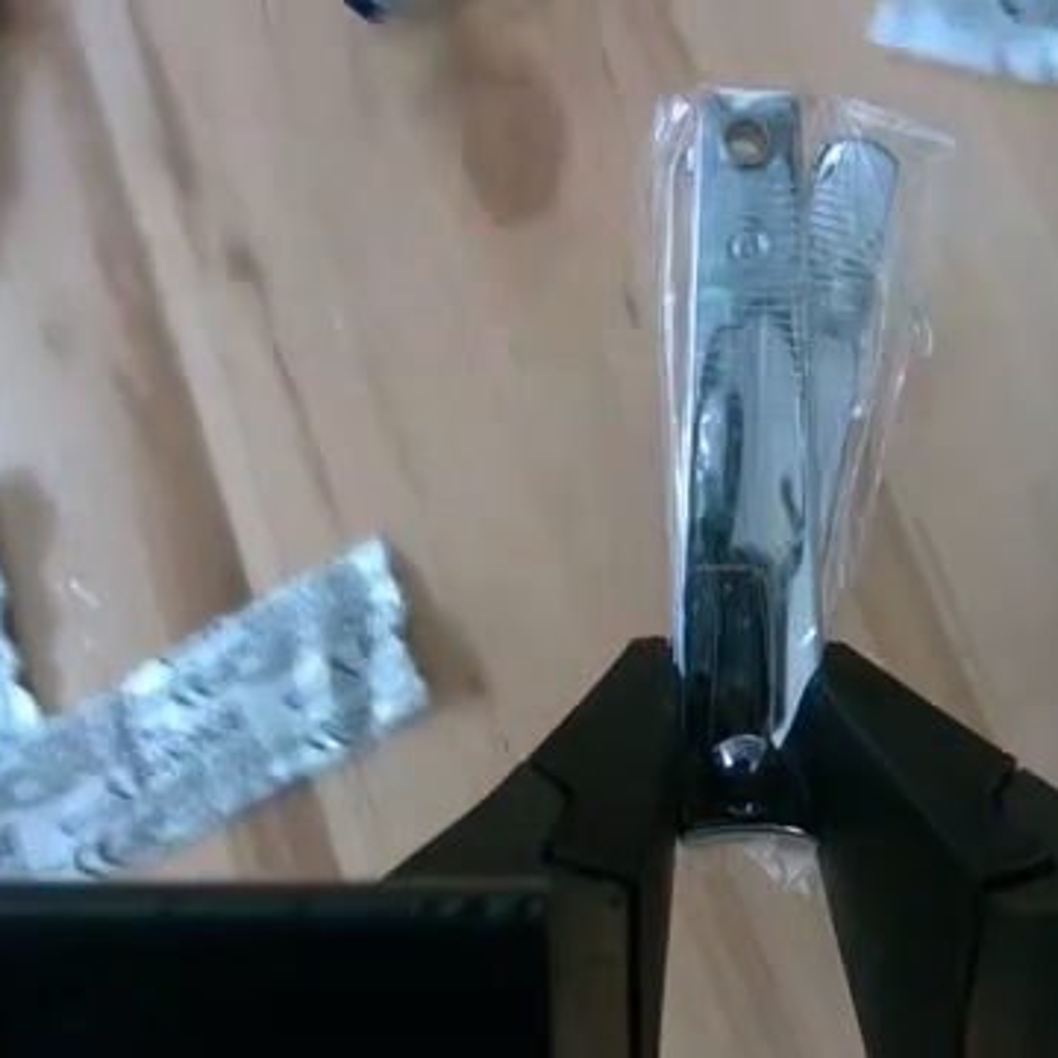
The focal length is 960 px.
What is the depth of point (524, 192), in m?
0.147
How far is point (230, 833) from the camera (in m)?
0.150
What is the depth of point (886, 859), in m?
0.073
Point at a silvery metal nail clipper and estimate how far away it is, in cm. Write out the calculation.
Location: (789, 224)
Edge pixels: (759, 827), (796, 102)
Span in pixels = √((796 − 759)² + (827 − 102)²) = 726 px
Actual span ≈ 7.7 cm
Distance = focal length × actual span ÷ span in pixels = 960 × 7.7 ÷ 726 = 10.2 cm
